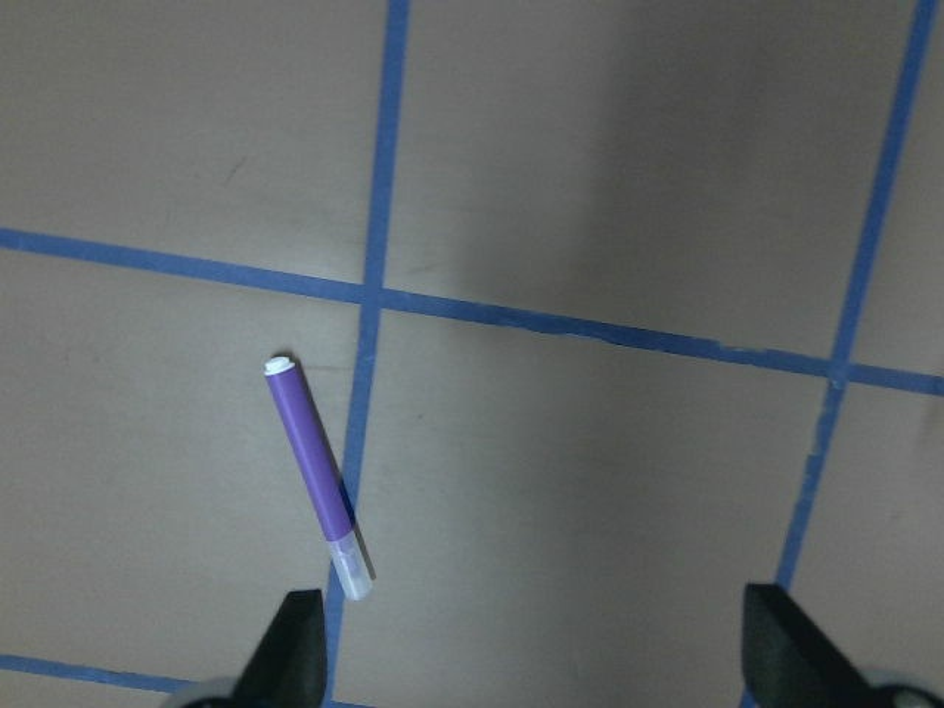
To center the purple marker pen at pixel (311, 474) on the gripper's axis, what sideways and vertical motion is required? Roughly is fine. Aligning the claw with the purple marker pen at pixel (311, 474) in the tool frame takes 10 cm to the left and 2 cm down.
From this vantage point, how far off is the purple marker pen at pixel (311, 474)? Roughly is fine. The camera is 35 cm from the purple marker pen at pixel (311, 474).
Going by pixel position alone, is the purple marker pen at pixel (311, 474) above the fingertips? Yes.
